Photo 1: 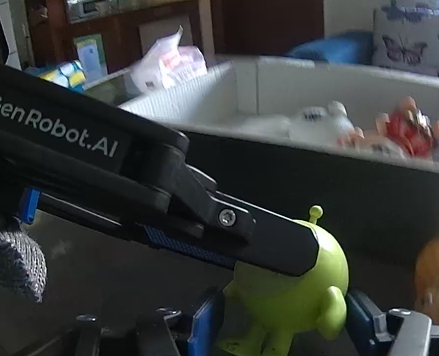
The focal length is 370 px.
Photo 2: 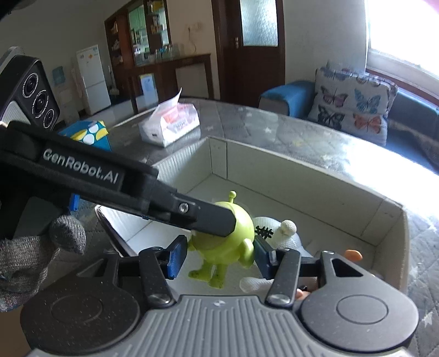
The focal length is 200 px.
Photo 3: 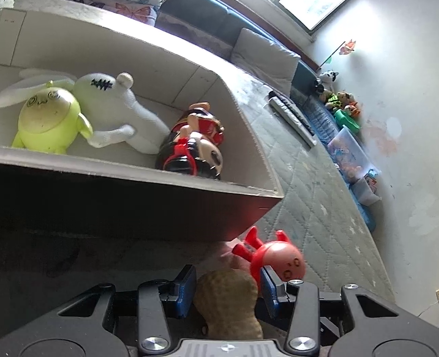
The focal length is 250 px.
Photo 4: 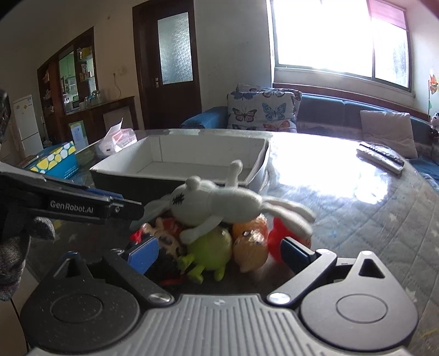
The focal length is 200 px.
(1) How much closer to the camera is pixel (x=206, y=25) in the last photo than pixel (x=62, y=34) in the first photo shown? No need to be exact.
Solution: 94 cm
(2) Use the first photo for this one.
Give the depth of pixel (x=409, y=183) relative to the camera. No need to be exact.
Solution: 18 cm
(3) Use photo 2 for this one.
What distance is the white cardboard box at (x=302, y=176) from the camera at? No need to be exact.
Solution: 22 cm
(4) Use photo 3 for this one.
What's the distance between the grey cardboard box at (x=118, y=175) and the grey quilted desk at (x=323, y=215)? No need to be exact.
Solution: 36 cm
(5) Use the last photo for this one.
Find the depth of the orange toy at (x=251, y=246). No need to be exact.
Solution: 19 cm
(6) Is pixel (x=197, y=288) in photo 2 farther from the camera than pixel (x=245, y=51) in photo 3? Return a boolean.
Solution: False
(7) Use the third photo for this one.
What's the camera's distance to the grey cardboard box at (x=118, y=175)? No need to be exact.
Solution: 11 cm
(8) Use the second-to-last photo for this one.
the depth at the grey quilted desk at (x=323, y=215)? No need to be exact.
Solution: 39 cm
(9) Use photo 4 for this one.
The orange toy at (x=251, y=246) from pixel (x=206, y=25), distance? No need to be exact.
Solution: 232 cm
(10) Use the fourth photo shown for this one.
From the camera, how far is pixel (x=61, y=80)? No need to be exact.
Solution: 291 cm
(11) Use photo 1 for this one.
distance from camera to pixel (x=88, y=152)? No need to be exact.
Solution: 8 cm
